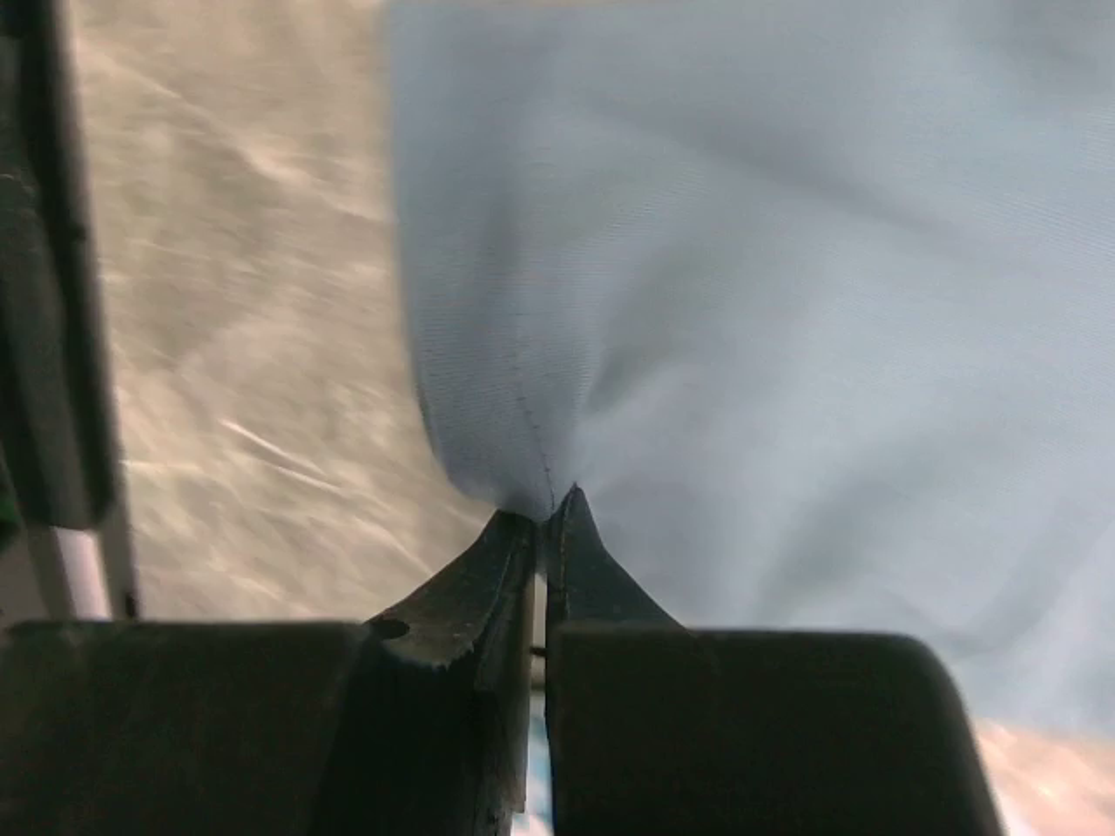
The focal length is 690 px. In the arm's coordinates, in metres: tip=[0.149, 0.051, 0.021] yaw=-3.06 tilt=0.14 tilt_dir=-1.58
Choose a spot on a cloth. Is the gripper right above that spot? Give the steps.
Cloth: pixel (523, 436)
Where the gripper would land: (547, 447)
Gap right in the picture ~ -0.006 m
Gap up in the picture ~ 0.003 m
Picture right, in the arm's axes = (cos(yaw), sin(yaw)) = (cos(-3.06), sin(-3.06)) = (-0.997, -0.082)
Picture up, in the arm's axes = (-sin(yaw), cos(yaw)) = (0.082, -0.997)
Move = gap right * picture right + gap up * picture up = -0.006 * (-0.997, -0.082) + 0.003 * (0.082, -0.997) = (0.006, -0.002) m
Goal = tip + move = (0.149, 0.051) + (0.006, -0.002) = (0.155, 0.049) m
Distance to move = sqrt(0.006**2 + (-0.002)**2) = 0.006 m
Lined up (within 0.02 m)? 0.006 < 0.02, so yes
